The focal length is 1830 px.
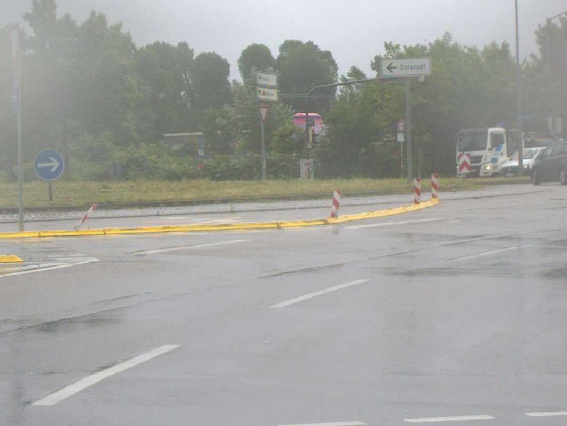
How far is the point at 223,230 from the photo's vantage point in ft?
92.1

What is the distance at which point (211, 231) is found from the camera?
1106 inches

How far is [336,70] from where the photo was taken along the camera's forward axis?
45593mm

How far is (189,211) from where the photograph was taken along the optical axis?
3321 cm

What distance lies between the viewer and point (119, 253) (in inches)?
911

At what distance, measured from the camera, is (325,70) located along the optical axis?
4569 centimetres
